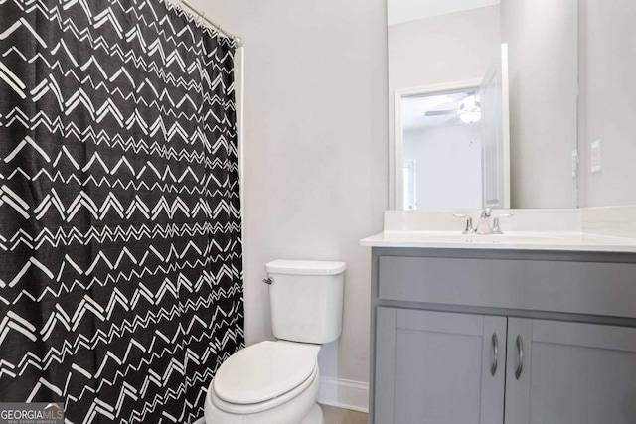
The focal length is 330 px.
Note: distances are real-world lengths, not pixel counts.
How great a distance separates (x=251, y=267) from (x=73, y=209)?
3.31 ft

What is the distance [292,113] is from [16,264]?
4.45 feet

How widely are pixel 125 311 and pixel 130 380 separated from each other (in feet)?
0.89

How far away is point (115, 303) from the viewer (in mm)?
1257

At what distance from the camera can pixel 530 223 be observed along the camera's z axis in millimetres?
1481

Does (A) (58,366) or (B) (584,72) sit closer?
(A) (58,366)

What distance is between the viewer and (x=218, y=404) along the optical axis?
1093mm

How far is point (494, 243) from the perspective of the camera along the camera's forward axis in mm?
1009

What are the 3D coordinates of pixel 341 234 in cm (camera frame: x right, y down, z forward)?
(12, 12, 177)

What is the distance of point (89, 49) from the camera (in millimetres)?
1192

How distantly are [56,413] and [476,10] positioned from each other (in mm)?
2288

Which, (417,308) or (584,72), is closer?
(417,308)

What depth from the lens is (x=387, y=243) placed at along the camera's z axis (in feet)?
3.61

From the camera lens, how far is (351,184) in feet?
5.78

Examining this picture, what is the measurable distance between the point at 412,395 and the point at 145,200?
1.26m

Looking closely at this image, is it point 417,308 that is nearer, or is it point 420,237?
point 417,308

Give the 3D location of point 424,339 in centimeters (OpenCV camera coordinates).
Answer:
(35, 42, 109)

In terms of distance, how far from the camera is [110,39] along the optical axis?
1.27 m

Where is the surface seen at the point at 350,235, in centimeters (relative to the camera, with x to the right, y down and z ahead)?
(17, 13, 176)

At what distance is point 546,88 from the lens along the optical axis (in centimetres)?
148

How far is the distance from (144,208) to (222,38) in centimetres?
109
